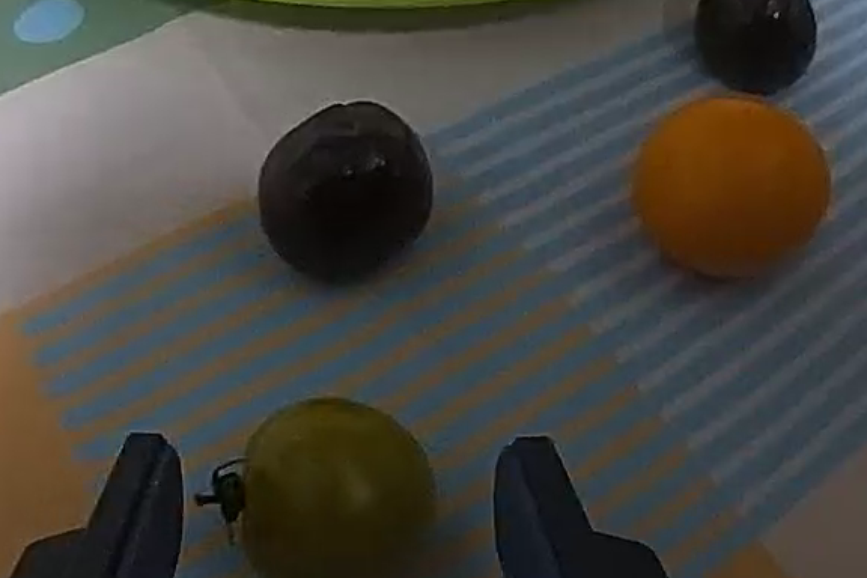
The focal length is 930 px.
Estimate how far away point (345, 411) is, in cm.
12.2
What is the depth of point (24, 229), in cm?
16.9
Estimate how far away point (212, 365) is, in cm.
15.1
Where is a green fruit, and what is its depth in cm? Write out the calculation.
Position in the image: (339, 492)
Opposite edges: (260, 574), (399, 424)
Apparent size = √((399 - 260)² + (574 - 424)²) = 205 px
Real size ≈ 2.7 cm
Distance from the camera = focal length · real size / apparent size = 930 · 2.7 / 205 = 12.2 cm
